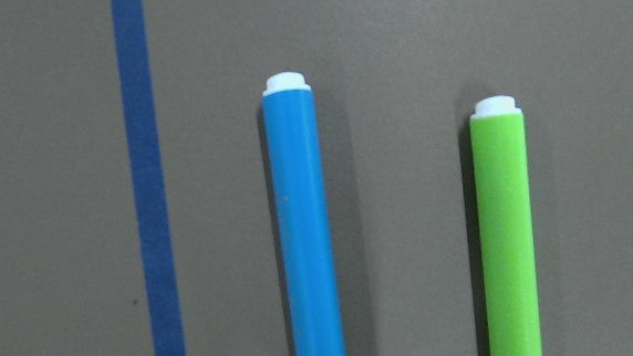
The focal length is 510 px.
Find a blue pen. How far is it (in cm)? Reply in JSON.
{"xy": [289, 106], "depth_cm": 15.1}
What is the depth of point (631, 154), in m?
0.17
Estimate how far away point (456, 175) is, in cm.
16.5
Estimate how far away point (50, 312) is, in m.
0.16
